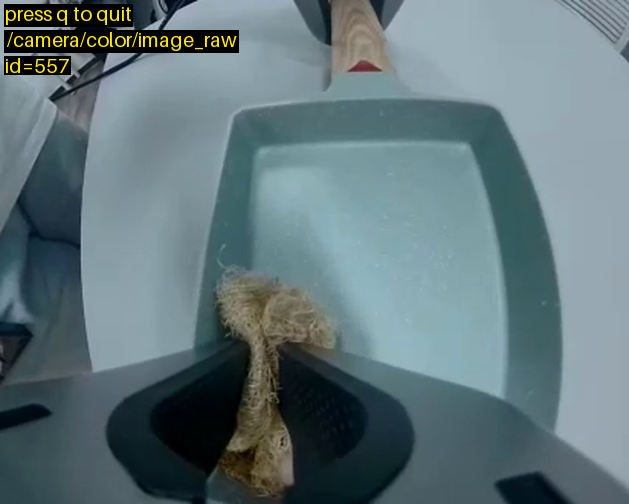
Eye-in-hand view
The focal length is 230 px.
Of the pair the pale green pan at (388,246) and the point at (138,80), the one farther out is the point at (138,80).
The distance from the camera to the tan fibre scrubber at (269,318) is 4.3 inches.
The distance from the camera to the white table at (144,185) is 5.8 inches.
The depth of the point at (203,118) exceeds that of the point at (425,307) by 1.8 inches.
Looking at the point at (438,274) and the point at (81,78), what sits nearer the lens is the point at (438,274).
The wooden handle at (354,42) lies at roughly 4.2 inches from the camera.
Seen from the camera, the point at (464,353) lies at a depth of 4.2 inches.
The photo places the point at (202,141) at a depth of 6.1 inches.
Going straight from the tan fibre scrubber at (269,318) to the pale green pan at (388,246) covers 2.8 inches.
